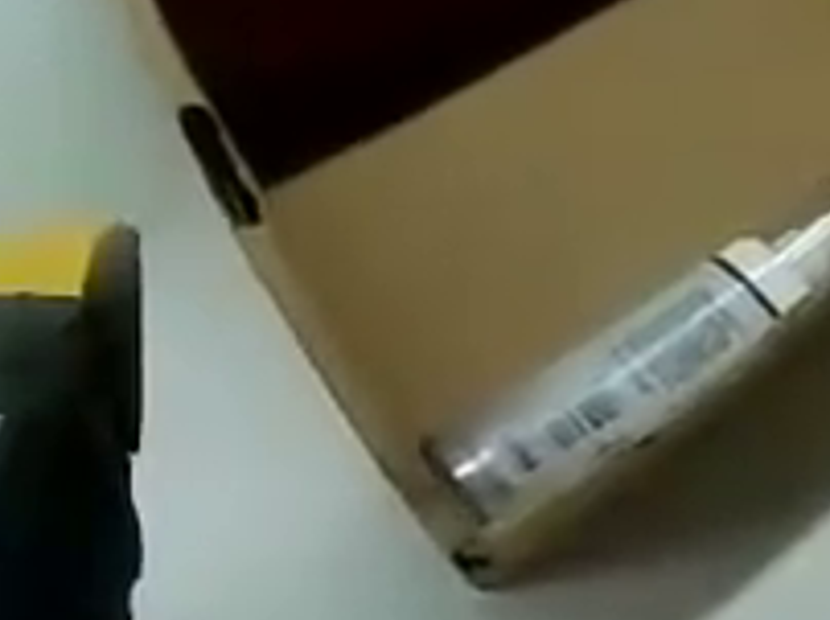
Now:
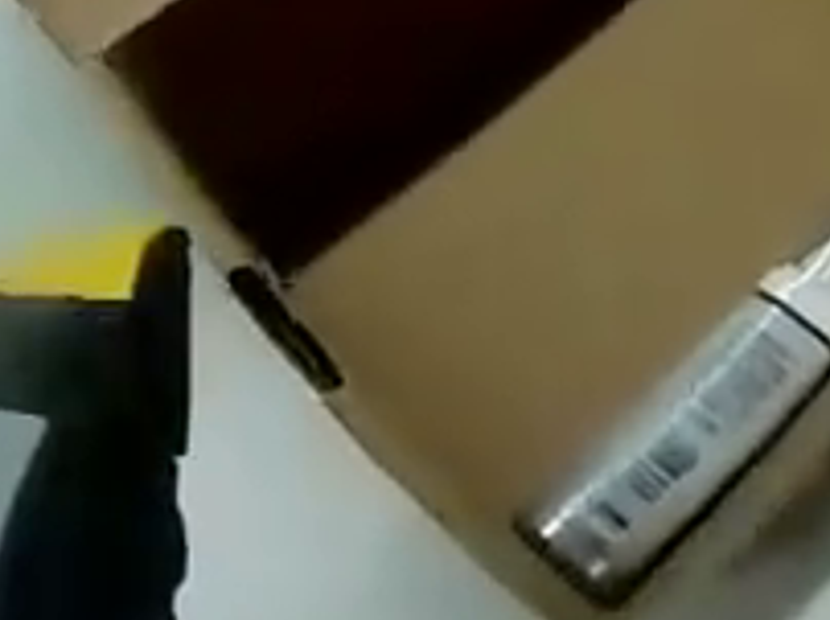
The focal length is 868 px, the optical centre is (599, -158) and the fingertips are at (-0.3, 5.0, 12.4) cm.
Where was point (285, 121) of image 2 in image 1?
[284, 40]
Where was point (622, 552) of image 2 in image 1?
[523, 492]
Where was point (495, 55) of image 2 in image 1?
[501, 16]
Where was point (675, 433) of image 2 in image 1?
[612, 389]
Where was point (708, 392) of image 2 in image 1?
[655, 355]
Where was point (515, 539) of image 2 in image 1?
[422, 463]
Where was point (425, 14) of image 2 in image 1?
out of view
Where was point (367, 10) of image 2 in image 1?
out of view
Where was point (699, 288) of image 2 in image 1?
[662, 252]
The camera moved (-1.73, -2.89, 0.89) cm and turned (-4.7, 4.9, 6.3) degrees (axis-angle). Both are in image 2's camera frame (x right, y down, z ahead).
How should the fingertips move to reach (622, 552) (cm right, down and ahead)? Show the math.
In image 1: (523, 492)
Lens distortion: too large to triangulate
Depth by eye ~ 13.5 cm
Right of the camera ~ 0.5 cm
Down from the camera ~ 14.7 cm
From the fingertips = (right, down, depth) - fingertips = (0.5, 14.7, 13.5) - (-0.3, 5.0, 12.4) = (0.8, 9.7, 1.1) cm
Between the fingers? no
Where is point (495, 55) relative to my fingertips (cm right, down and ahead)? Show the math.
In image 1: (501, 16)
Lens distortion: small
With the camera's turn undone = (501, 16) rotated by (4.7, -4.9, -6.3) degrees = (443, -42)
Shift in y = -42 - 55 = -97 px
Pixels from centre = -42 - (-158) = 116 px
Depth = (focal length * move down - pixels from centre * move ahead) / shift = (868 * (-2.89) - 116 * 0.89) / (-97) = (-2508.52 - 103.24) / (-97) = -2611.76 / (-97) = 26.9 cm
Right of the camera ~ -3.3 cm
Down from the camera ~ 6.8 cm
From the fingertips = (right, down, depth) - fingertips = (-3.3, 6.8, 26.9) - (-0.3, 5.0, 12.4) = (-3.0, 1.8, 14.5) cm
Between the fingers? no
